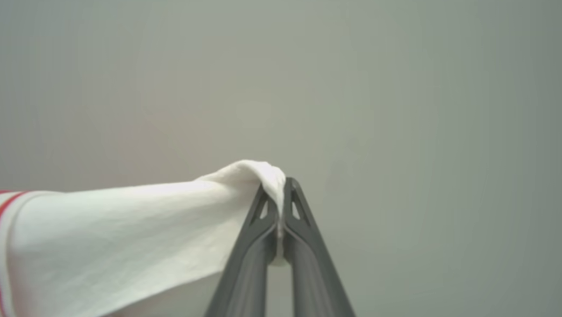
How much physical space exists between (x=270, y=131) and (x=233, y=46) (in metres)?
0.101

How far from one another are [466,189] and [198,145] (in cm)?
28.5

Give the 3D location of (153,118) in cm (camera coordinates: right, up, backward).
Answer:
(-15.0, 4.6, -30.3)

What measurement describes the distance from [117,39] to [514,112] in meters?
0.421

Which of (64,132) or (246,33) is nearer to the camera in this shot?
(246,33)

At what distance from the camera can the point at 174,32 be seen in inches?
11.17

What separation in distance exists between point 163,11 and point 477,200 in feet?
1.248

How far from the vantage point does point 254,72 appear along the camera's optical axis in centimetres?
28.7

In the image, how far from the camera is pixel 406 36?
274mm

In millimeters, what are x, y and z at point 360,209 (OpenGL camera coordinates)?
(81, -53, -273)

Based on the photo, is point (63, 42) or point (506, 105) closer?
point (506, 105)

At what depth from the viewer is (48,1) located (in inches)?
11.08

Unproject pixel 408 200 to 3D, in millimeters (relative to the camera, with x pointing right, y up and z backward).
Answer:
(127, -42, -267)

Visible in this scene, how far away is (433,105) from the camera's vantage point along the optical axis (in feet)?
0.900

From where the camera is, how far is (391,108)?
28.5 centimetres

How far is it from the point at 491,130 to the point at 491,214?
0.275ft

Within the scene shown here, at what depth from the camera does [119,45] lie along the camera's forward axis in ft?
0.947

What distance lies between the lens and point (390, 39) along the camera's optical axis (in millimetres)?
275

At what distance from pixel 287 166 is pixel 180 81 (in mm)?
154

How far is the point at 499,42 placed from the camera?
0.263m
